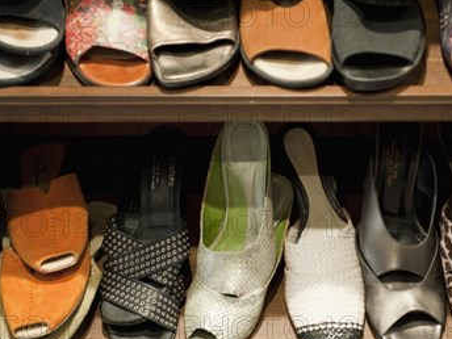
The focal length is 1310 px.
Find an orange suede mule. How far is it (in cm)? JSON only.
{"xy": [47, 212], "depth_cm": 149.1}
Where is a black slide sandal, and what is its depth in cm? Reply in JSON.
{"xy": [147, 256], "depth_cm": 144.4}
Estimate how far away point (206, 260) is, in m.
1.449
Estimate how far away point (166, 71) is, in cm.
131.3
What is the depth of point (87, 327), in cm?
145.9
